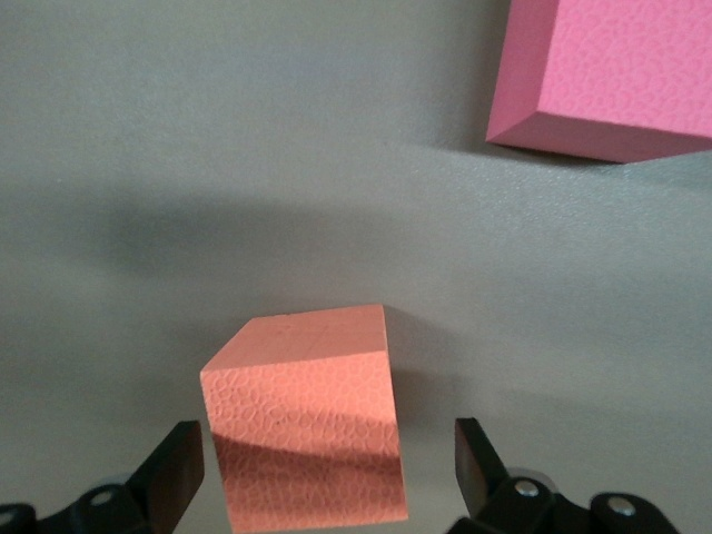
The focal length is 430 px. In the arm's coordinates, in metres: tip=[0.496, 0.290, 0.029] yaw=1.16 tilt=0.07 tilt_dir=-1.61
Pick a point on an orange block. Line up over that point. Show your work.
Orange block: at (307, 433)
Going straight down, the gripper lands at: (330, 425)
Error right in the image ≈ -0.003 m
Error up in the image ≈ 0.015 m
Image right, in the arm's axes = (cos(yaw), sin(yaw)) = (cos(1.16), sin(1.16)) = (0.399, 0.917)
Image up, in the arm's axes = (-sin(yaw), cos(yaw)) = (-0.917, 0.399)
Move = error right × image right + error up × image up = -0.003 × (0.399, 0.917) + 0.015 × (-0.917, 0.399) = (-0.015, 0.003) m
Target = tip + move = (0.496, 0.290) + (-0.015, 0.003) = (0.481, 0.293) m
Length of the move = √((-0.015)² + 0.003²) = 0.015 m
Lined up before the move (within 0.02 m)? 0.015 < 0.02, so yes
